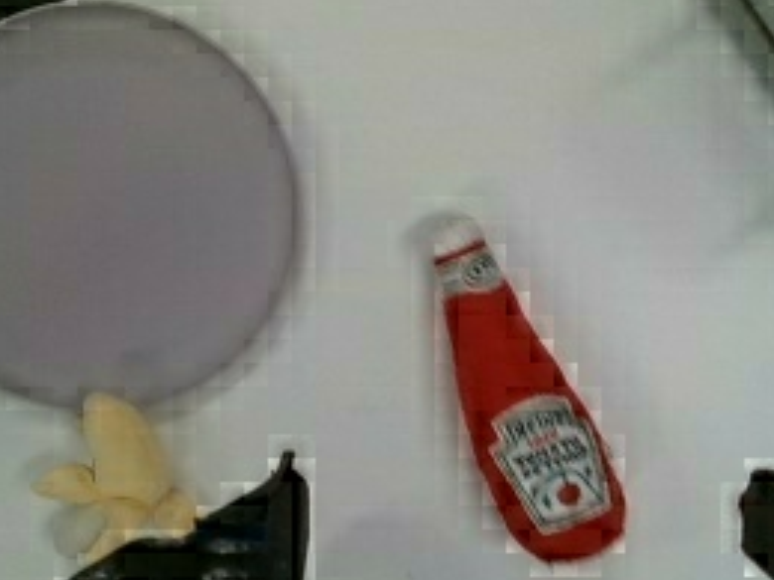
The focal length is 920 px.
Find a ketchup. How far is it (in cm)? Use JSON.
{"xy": [540, 447], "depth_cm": 51.7}
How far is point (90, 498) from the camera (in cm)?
52.9
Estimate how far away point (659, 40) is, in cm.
54.8
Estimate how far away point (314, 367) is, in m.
0.542
